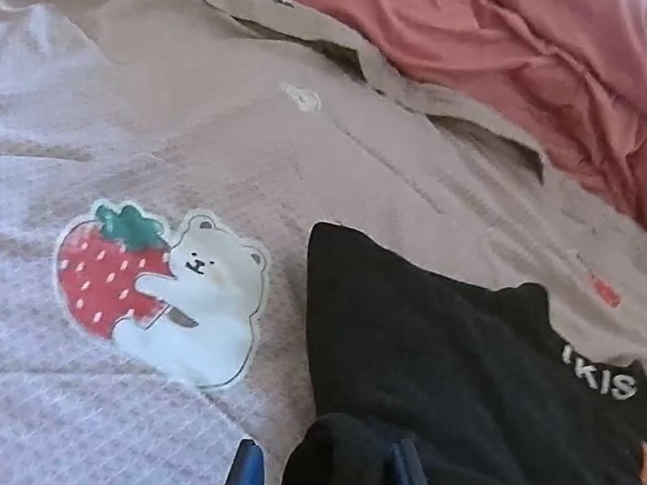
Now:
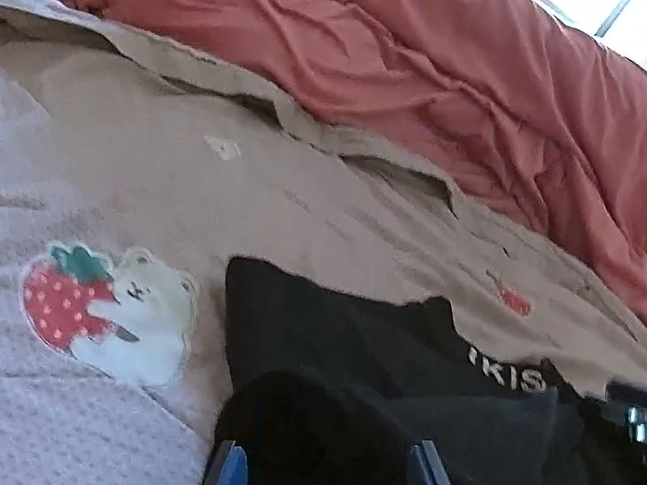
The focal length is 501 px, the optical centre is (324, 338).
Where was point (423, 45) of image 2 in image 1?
[517, 4]
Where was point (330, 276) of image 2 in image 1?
[420, 252]
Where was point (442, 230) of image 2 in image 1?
[534, 206]
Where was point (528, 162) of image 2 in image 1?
[620, 140]
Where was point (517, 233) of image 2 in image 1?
[607, 214]
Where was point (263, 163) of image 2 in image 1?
[345, 117]
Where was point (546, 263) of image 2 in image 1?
[633, 249]
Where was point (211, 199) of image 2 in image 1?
[288, 155]
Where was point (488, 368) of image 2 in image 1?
[581, 369]
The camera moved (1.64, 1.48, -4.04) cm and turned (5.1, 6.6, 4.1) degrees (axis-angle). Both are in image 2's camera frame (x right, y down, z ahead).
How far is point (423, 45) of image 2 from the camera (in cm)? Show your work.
Match in image 1: (517, 4)
Lens distortion: too large to triangulate
Depth by eye ≈ 54.9 cm
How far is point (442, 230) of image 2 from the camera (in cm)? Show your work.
Match in image 1: (534, 206)
Lens distortion: too large to triangulate
Depth by eye ≈ 52.4 cm
